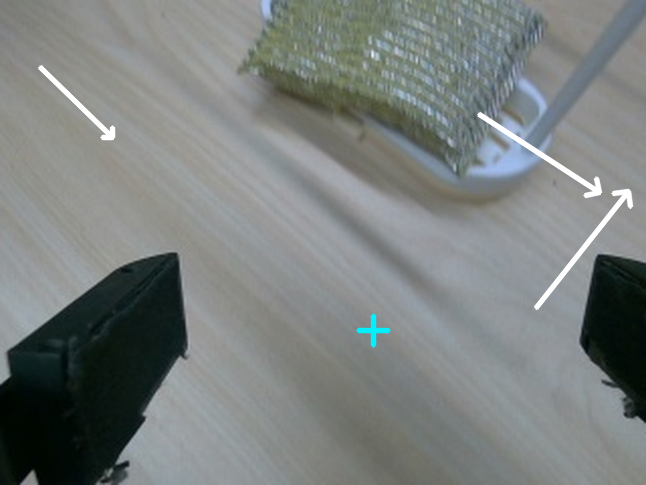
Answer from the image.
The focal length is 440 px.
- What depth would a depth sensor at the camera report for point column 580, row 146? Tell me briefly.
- Roughly 224 mm from the viewpoint.
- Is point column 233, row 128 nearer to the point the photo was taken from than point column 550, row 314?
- No.
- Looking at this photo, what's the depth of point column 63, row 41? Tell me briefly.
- It's 256 mm away.
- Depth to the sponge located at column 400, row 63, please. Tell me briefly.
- That's 192 mm.
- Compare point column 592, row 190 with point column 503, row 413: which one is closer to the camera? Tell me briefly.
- Point column 503, row 413, by the look of it.
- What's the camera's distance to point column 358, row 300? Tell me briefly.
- It's 199 mm away.
